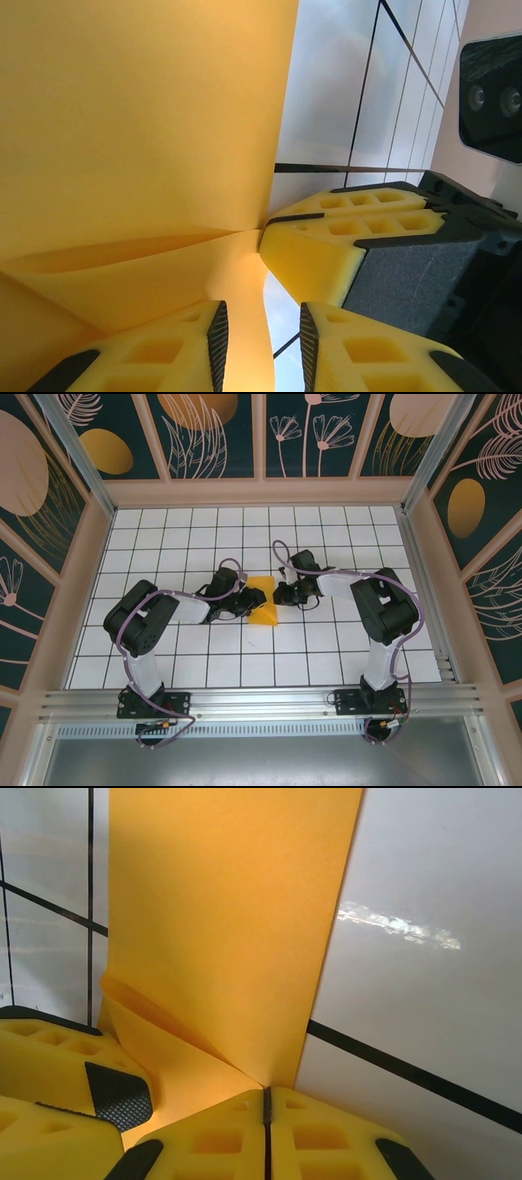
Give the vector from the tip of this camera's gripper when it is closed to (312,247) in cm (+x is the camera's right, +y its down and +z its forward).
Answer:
(1.6, -1.8, 1.6)

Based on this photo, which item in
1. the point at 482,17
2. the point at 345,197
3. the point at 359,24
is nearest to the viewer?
the point at 345,197

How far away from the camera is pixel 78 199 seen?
6.7 centimetres

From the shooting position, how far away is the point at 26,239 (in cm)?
6.1

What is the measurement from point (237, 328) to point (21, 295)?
0.08 m

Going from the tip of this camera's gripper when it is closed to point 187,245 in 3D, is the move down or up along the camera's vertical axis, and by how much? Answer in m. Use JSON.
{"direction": "up", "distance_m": 0.020}

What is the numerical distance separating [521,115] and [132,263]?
129 millimetres

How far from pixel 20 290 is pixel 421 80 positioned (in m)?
0.36

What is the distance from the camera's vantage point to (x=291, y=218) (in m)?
0.12

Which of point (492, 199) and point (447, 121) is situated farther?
point (447, 121)

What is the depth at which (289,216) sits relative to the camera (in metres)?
0.13

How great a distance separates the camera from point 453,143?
0.56 metres

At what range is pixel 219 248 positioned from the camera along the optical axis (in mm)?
108

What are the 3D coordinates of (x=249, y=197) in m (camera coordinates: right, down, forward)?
(-0.004, 0.000, 0.118)

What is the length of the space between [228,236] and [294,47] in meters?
0.07

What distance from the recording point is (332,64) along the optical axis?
15.2cm

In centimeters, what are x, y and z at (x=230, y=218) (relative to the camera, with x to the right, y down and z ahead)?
(-1.0, 0.7, 11.2)

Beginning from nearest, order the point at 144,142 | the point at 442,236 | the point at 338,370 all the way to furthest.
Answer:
the point at 338,370
the point at 144,142
the point at 442,236

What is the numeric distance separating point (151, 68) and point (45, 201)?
37 mm

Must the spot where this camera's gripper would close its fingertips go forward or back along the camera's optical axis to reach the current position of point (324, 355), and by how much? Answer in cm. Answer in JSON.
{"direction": "back", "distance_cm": 3.1}

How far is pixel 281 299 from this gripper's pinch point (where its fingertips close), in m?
0.07

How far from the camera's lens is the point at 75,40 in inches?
2.39

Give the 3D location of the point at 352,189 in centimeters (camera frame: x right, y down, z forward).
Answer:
(4.2, -0.4, 14.6)

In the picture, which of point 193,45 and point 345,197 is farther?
point 345,197

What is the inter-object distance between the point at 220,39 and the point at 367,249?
0.07 m

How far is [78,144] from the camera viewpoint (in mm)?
65
